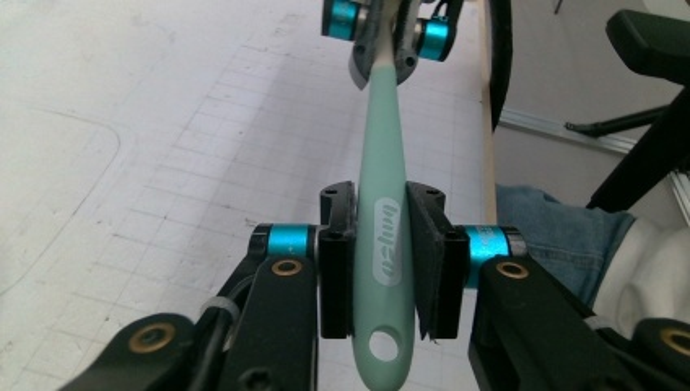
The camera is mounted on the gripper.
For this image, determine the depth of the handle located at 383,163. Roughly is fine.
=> about 11 cm
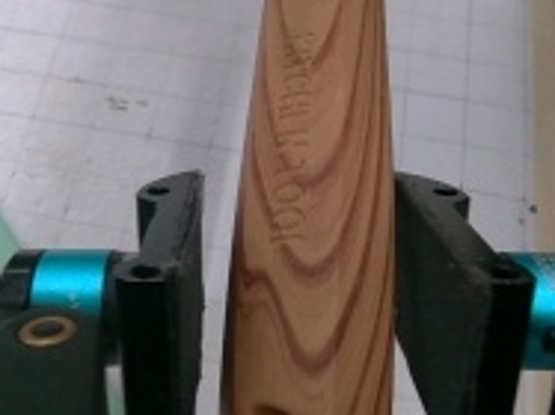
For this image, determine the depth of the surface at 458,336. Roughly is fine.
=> about 8 cm
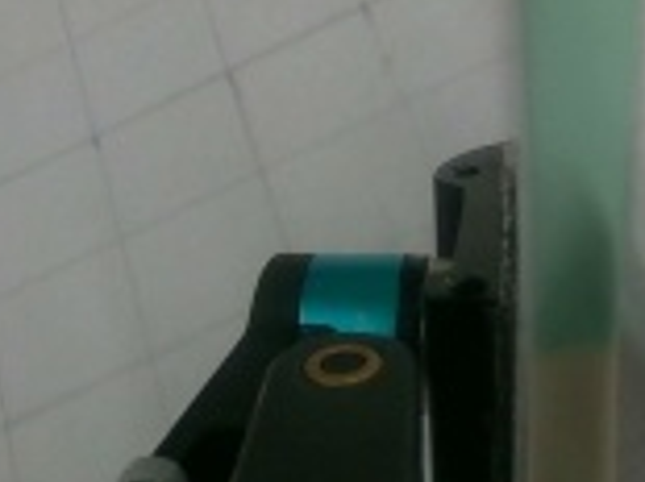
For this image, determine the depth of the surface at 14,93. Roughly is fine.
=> about 16 cm
